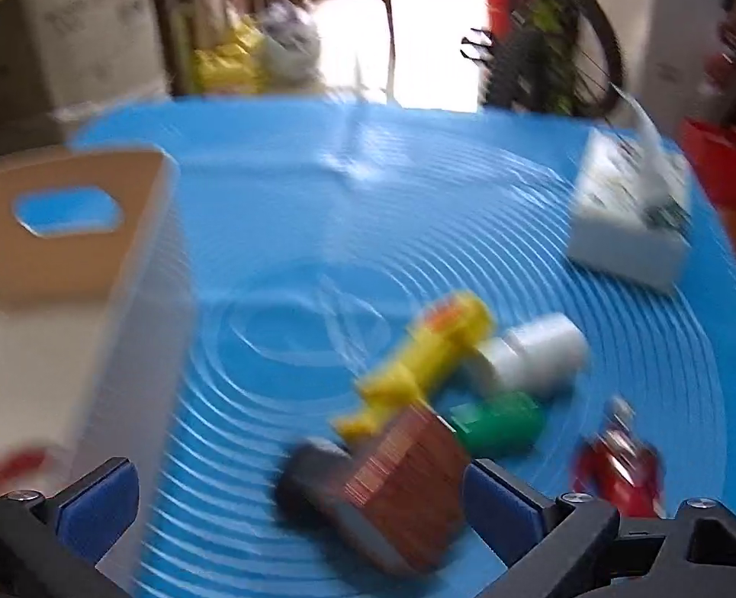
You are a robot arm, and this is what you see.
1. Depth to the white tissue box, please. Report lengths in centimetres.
36.7 centimeters
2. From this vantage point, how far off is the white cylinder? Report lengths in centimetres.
30.4 centimeters
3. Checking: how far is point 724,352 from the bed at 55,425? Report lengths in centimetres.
not in view
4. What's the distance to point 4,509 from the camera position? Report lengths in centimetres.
7.6 centimeters
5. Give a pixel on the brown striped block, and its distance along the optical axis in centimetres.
403,503, 22.8 centimeters
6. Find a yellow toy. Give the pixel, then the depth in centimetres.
418,365, 30.3 centimeters
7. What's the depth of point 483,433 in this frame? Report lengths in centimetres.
28.6 centimeters
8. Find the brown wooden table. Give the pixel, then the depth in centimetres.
not visible
